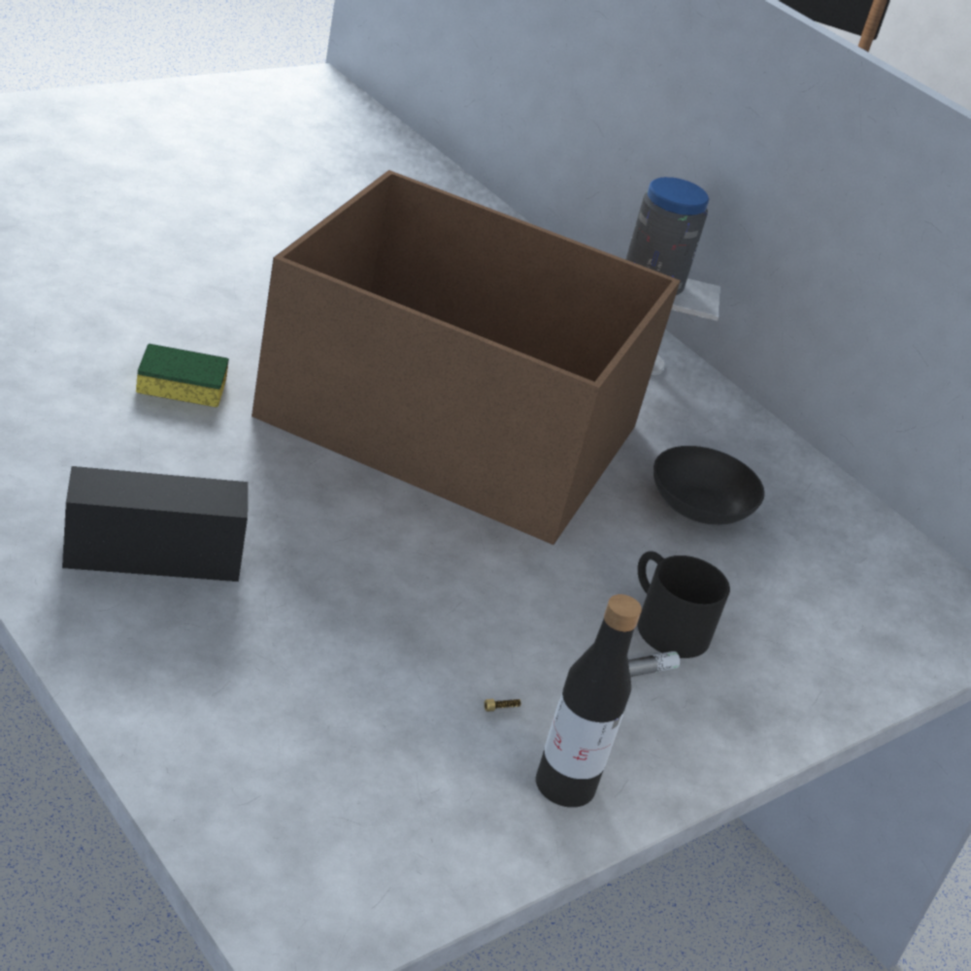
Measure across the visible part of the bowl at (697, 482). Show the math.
Physical size ≈ 13.6 cm
Opposite edges: (654, 468), (761, 504)
Size in pixels = √((761 − 654)² + (504 − 468)²) = 113 px
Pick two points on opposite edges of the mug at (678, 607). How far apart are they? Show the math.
Physical size ≈ 10.8 cm
Opposite edges: (673, 651), (686, 555)
Size in pixels = √((686 − 673)² + (651 − 555)²) = 97 px
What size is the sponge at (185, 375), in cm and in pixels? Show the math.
Physical size ≈ 10.3 cm
Opposite edges: (138, 367), (224, 383)
Size in pixels = √((224 − 138)² + (383 − 367)²) = 87 px
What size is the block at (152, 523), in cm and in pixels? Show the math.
Physical size ≈ 17.9 cm
Opposite edges: (65, 517), (244, 530)
Size in pixels = √((244 − 65)² + (530 − 517)²) = 179 px
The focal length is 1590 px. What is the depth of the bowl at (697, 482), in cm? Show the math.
Depth = focal length × physical size ÷ size in pixels = 1590 × 13.6 ÷ 113 = 191.4 cm
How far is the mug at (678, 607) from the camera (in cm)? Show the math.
Depth = focal length × physical size ÷ size in pixels = 1590 × 10.8 ÷ 97 = 177.0 cm
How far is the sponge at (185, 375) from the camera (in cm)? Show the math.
Depth = focal length × physical size ÷ size in pixels = 1590 × 10.3 ÷ 87 = 188.2 cm
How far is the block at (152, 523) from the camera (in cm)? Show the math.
Depth = focal length × physical size ÷ size in pixels = 1590 × 17.9 ÷ 179 = 159.0 cm
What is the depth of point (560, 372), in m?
1.718
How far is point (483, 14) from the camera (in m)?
2.454
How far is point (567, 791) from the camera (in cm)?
150.4
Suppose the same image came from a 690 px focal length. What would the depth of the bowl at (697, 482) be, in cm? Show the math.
Depth = focal length × physical size ÷ size in pixels = 690 × 13.6 ÷ 113 = 83.0 cm
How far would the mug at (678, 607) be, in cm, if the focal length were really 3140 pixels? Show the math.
Depth = focal length × physical size ÷ size in pixels = 3140 × 10.8 ÷ 97 = 349.6 cm
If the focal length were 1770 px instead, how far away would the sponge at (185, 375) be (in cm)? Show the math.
Depth = focal length × physical size ÷ size in pixels = 1770 × 10.3 ÷ 87 = 209.6 cm
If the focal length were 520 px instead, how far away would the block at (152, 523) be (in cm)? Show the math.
Depth = focal length × physical size ÷ size in pixels = 520 × 17.9 ÷ 179 = 52.0 cm
